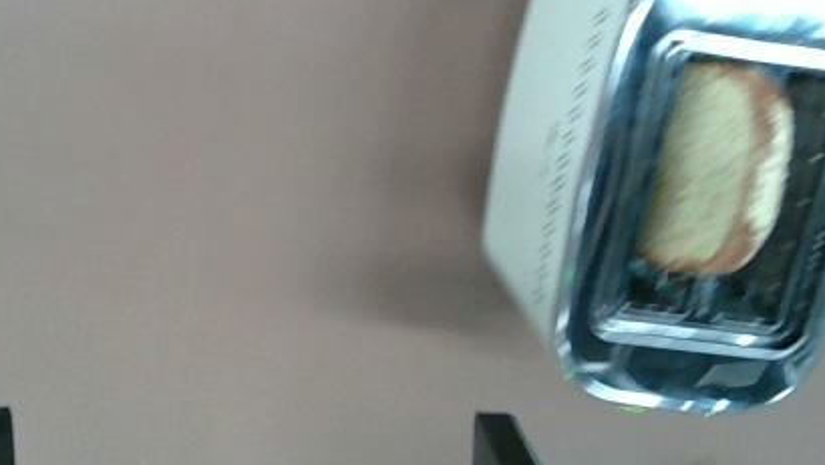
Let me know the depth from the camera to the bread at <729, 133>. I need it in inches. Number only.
15.1
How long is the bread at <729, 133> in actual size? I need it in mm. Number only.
110
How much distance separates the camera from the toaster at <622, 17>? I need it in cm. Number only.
37.9
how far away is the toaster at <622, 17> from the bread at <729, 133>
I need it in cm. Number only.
7.9
